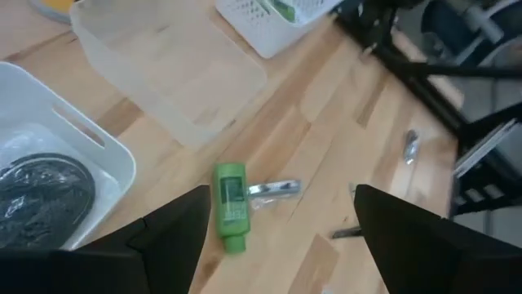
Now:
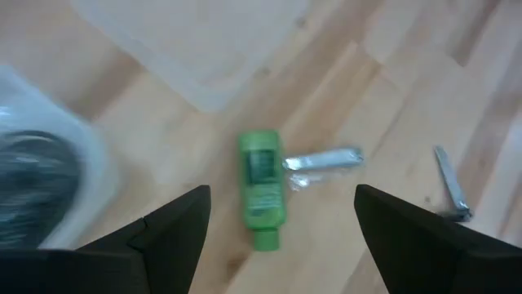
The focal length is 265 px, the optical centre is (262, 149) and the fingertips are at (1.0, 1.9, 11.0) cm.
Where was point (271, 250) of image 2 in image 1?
[240, 252]
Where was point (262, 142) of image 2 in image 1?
[233, 171]
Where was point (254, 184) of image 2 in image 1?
[227, 201]
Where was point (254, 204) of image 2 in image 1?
[227, 217]
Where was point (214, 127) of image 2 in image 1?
[196, 160]
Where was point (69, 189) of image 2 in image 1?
[86, 200]
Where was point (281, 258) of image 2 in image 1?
[246, 260]
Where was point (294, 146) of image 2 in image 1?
[253, 178]
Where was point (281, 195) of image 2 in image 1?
[247, 211]
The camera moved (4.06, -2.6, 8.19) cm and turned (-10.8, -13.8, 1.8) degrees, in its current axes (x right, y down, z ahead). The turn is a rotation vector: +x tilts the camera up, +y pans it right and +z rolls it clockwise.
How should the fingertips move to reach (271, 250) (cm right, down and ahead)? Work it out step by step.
Same point in image 1: (240, 252)
Lens distortion: small
Without the rotation = (240, 252) rotated by (10.8, 13.8, -1.8) degrees = (306, 198)
Disparity in y = 198 - 250 = -52 px
Pixels from centre = 198 - 149 = 49 px
Depth = (focal length · move down - pixels from centre · move ahead) / disparity = (265 · (-2.6) - 49 · 8.19) / (-52) = (-689 - 401.31) / (-52) = -1090.31 / (-52) = 21.0 cm
Right of the camera = (x - centre x) · depth / focal length = (271 - 262) · 21.0 / 265 = 0.7 cm
Down from the camera = (y - centre y) · depth / focal length = (250 - 149) · 21.0 / 265 = 8.0 cm
From the fingertips = (right, down, depth) - fingertips = (0.7, 8.0, 21.0) - (1.0, 1.9, 11.0) = (-0.3, 6.1, 10.0) cm
Between the fingers? no
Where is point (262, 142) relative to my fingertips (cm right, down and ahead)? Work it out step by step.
Same point in image 1: (233, 171)
Lens distortion: small
Without the rotation = (233, 171) rotated by (10.8, 13.8, -1.8) degrees = (297, 121)
Disparity in x = 297 - 262 = 35 px
Pixels from centre = 297 - 262 = 35 px
Depth = (focal length · move right - pixels from centre · move ahead) / disparity = (265 · 4.06 - 35 · 8.19) / 35 = (1075.9 - 286.65) / 35 = 789.25 / 35 = 22.6 cm
Right of the camera = (x - centre x) · depth / focal length = (262 - 262) · 22.6 / 265 = 0.0 cm
Down from the camera = (y - centre y) · depth / focal length = (142 - 149) · 22.6 / 265 = -0.6 cm
From the fingertips = (right, down, depth) - fingertips = (0.0, -0.6, 22.6) - (1.0, 1.9, 11.0) = (-1.0, -2.5, 11.6) cm
Between the fingers? no
